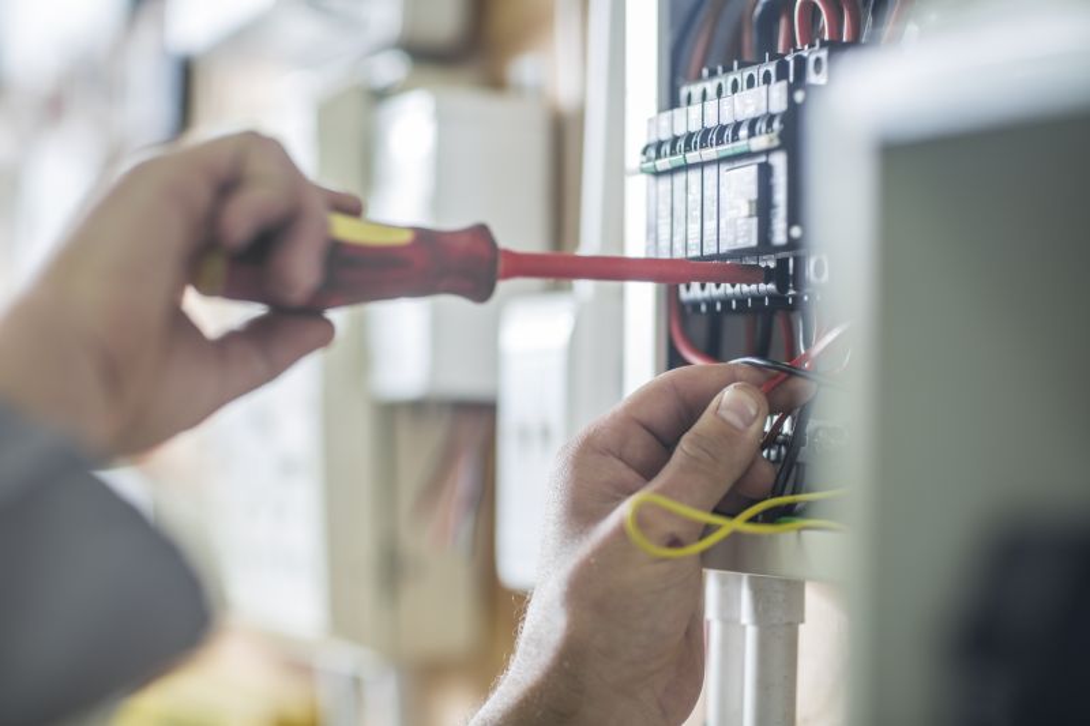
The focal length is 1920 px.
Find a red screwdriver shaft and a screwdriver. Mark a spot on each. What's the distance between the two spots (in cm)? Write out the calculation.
Red screwdriver shaft: at (623, 270), depth ≈ 80.1 cm
Screwdriver: at (439, 267), depth ≈ 74.3 cm
Difference across the image ≈ 7.3 cm
Depth difference = 80.1 - 74.3 = 5.8 cm
Total distance = √(difference across the image² + depth difference²) = √(7.3² + 5.8²) = 9.3 cm
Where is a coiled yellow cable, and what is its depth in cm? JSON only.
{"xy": [725, 522], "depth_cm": 74.3}
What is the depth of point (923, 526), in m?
0.593
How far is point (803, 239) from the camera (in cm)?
76.1
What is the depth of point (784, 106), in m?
0.761
